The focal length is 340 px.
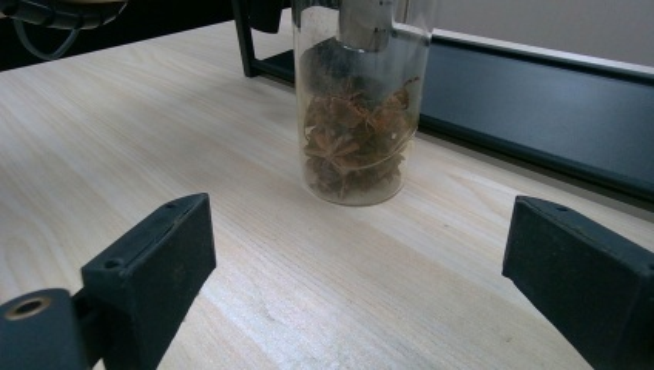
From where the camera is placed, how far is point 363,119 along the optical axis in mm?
162

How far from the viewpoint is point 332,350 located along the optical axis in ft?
0.42

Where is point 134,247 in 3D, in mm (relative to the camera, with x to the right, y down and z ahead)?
(-38, 12, 65)

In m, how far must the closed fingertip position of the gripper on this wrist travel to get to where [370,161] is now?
0.07

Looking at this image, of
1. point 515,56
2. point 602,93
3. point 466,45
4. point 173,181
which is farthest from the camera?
point 466,45

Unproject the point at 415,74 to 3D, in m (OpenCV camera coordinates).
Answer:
(0.043, -0.053, 0.160)

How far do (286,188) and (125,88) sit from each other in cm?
22.5

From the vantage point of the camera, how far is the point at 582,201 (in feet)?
0.63

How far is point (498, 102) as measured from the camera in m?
0.28

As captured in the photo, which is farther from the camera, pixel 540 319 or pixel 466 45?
pixel 466 45

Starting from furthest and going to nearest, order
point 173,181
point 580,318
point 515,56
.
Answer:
1. point 515,56
2. point 173,181
3. point 580,318

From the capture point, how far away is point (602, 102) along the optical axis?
27.6 centimetres

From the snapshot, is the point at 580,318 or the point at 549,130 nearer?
the point at 580,318

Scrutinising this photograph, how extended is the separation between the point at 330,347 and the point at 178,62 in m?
0.36

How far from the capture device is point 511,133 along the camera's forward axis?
0.24m

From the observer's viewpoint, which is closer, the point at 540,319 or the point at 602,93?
the point at 540,319

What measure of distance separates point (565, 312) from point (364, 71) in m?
0.12

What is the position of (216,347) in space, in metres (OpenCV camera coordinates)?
(-0.042, 0.062, 0.128)

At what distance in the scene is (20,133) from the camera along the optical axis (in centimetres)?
25.4

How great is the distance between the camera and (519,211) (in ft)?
0.29

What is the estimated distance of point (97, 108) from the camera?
0.29 meters

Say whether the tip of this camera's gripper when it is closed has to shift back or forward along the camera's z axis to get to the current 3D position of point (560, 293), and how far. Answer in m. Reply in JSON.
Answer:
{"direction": "back", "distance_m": 0.036}

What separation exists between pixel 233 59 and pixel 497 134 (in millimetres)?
292

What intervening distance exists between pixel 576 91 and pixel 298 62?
26.8 cm

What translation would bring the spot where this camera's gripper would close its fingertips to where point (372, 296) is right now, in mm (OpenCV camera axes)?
(11, 42, 32)

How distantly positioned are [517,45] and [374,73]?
0.35 m

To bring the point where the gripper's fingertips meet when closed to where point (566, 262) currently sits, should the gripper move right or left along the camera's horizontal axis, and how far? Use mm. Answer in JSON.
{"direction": "right", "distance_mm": 44}
